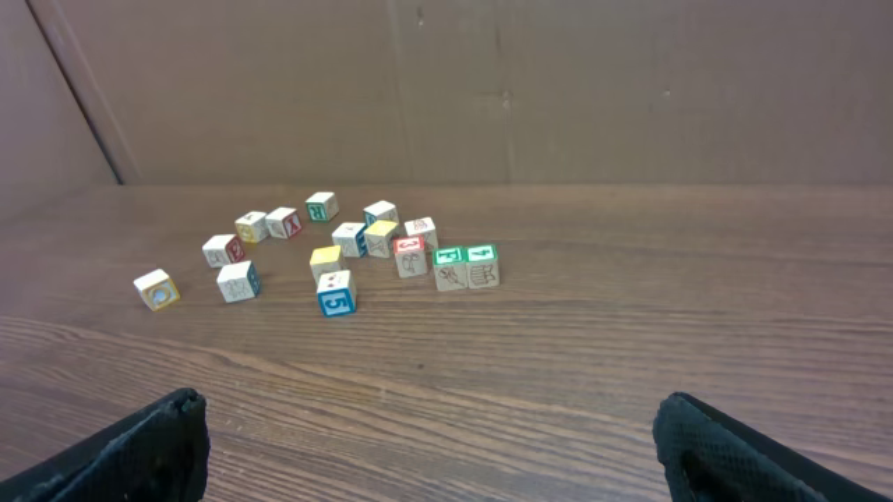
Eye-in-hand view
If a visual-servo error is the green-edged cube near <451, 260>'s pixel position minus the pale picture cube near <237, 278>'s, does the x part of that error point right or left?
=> right
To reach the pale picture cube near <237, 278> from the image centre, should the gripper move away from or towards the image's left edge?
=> towards
